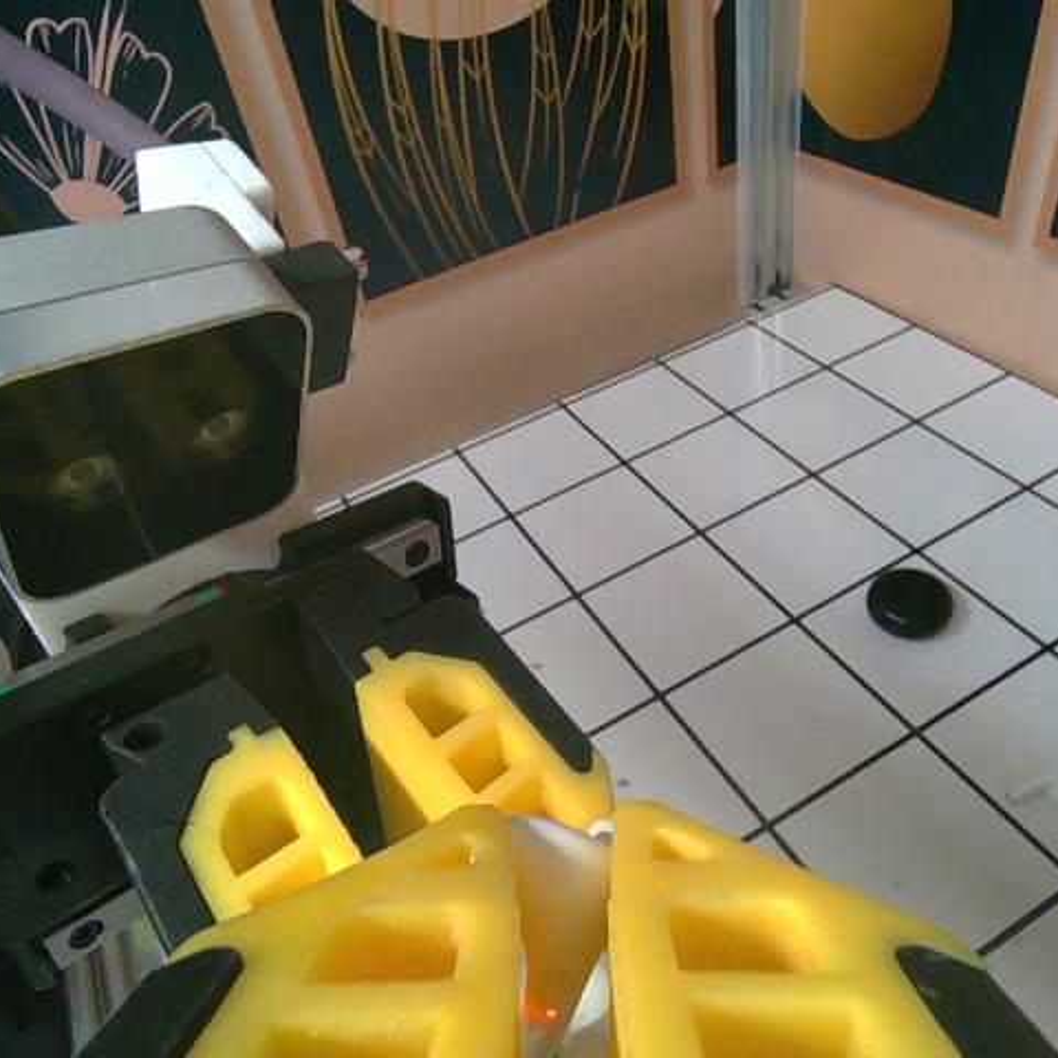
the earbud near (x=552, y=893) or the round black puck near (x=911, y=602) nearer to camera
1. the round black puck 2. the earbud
2. the earbud
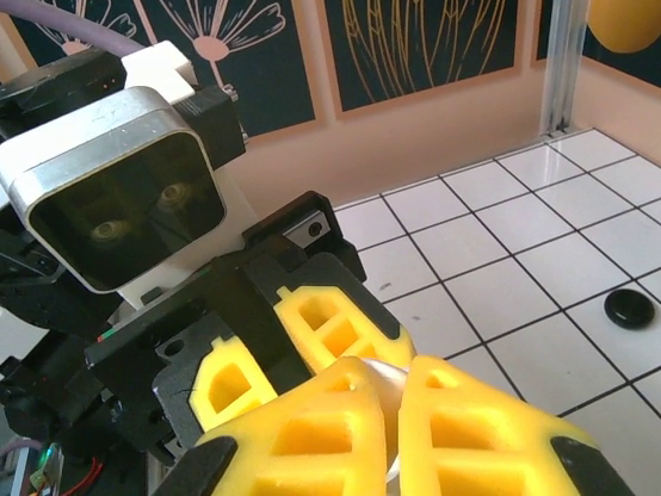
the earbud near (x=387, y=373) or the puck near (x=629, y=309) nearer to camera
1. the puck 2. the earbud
2. the earbud
